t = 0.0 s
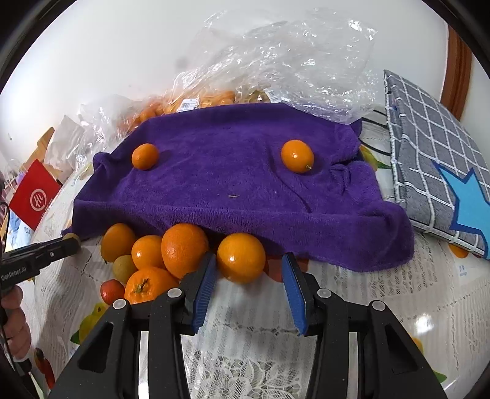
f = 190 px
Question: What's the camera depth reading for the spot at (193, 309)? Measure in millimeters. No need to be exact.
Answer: 66 millimeters

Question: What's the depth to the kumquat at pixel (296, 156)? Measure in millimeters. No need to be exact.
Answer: 171 millimeters

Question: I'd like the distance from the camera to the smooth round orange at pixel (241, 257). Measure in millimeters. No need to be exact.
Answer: 110 millimeters

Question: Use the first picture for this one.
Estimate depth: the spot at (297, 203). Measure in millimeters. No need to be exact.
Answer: 159 millimeters

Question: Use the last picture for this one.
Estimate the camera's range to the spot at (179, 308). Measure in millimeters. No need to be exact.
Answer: 68 millimeters

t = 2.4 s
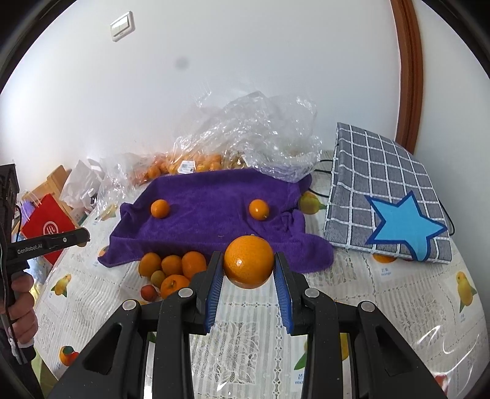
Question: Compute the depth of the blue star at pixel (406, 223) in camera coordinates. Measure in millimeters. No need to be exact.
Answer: 224 millimeters

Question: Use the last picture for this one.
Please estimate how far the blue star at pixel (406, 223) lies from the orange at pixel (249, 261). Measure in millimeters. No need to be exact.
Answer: 282 millimeters

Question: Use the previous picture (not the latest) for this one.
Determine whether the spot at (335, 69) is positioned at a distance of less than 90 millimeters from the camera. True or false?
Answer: false

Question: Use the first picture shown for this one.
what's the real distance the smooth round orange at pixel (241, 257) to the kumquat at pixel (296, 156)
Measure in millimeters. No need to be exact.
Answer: 112 millimeters

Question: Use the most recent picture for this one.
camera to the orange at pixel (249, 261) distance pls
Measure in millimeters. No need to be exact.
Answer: 100 millimeters

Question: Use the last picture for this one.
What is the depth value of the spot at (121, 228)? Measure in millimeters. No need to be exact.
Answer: 302 millimeters

